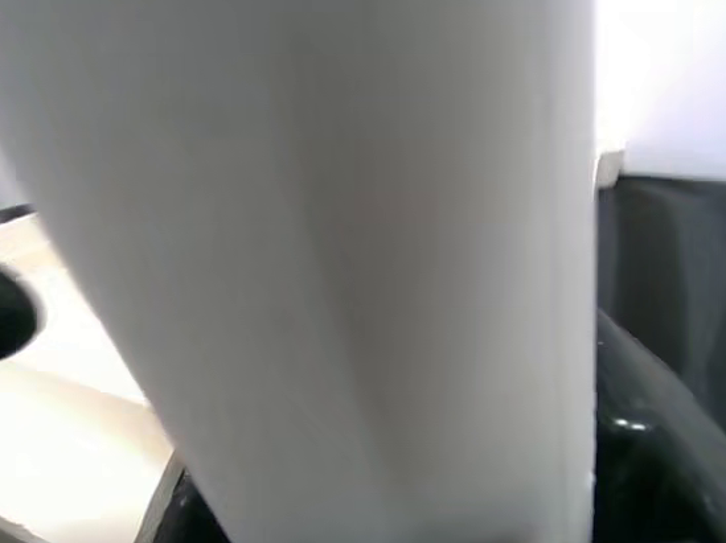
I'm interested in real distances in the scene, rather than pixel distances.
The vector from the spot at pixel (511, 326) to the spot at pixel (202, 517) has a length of 4.4 cm.
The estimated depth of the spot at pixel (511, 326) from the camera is 5.4 cm.
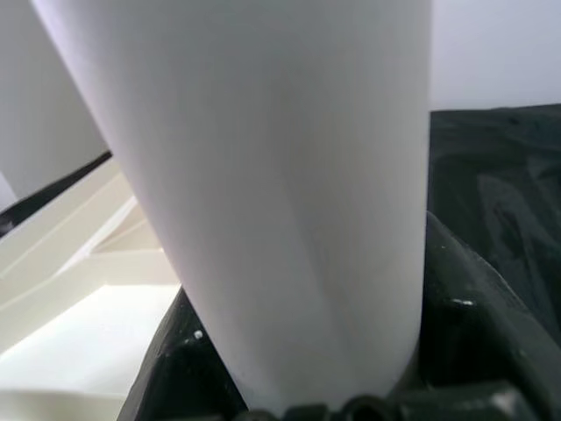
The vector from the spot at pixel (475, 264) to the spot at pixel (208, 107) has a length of 5.3 cm.
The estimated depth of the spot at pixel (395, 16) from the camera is 4.2 cm.
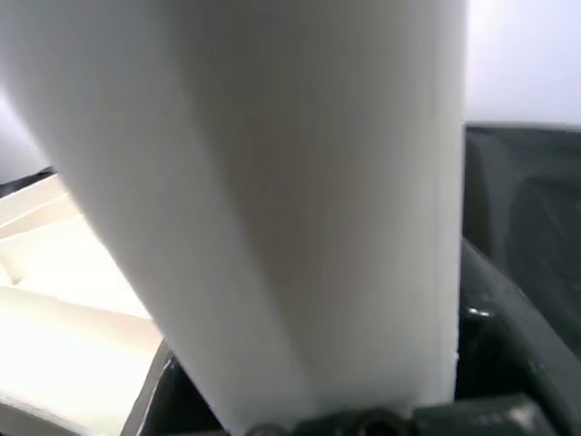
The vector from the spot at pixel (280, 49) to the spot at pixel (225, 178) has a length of 1.7 cm.
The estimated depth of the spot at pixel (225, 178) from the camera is 4.7 cm.
